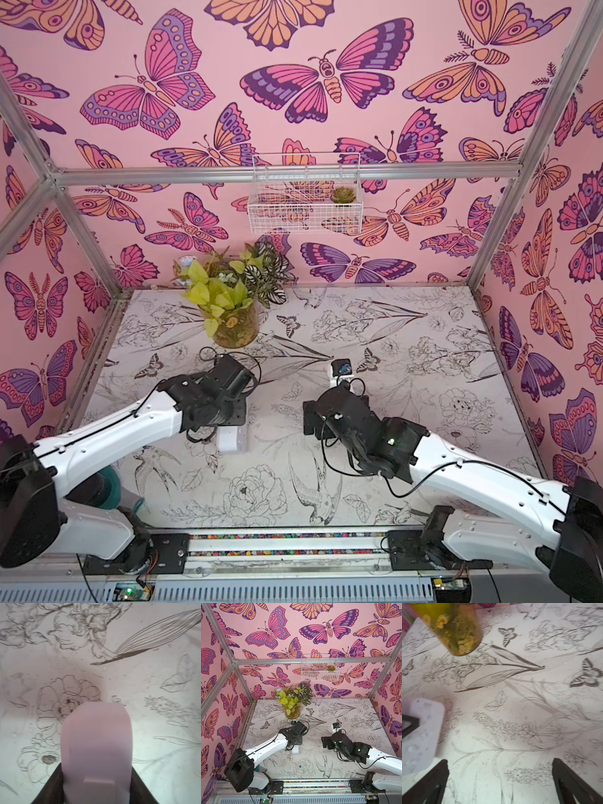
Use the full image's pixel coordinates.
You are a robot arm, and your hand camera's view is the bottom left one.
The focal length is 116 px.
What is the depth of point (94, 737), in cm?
7.2
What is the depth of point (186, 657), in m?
0.188
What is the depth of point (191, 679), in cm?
18.9
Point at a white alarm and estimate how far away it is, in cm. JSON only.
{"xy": [96, 739], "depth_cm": 7.2}
